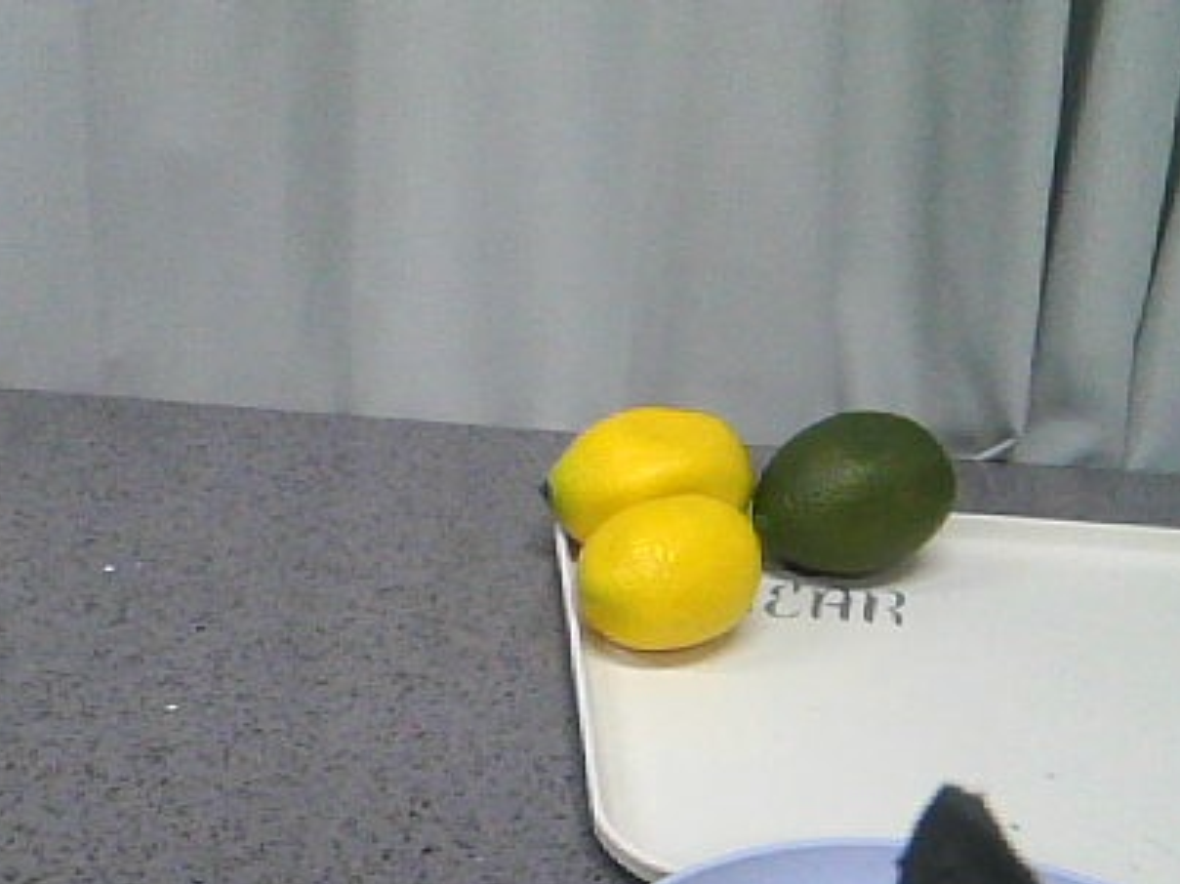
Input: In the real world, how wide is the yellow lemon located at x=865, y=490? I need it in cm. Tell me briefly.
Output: Approximately 7.9 cm.
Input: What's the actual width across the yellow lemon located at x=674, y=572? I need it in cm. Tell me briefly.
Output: Just about 6.7 cm.
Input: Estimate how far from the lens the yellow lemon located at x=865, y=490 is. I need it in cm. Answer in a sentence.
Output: It's about 57.4 cm away.
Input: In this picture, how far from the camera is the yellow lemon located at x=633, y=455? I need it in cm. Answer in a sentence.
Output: It's roughly 56.9 cm from the lens.
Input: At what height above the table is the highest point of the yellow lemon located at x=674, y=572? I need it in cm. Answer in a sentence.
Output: Its top is 5.2 cm up.
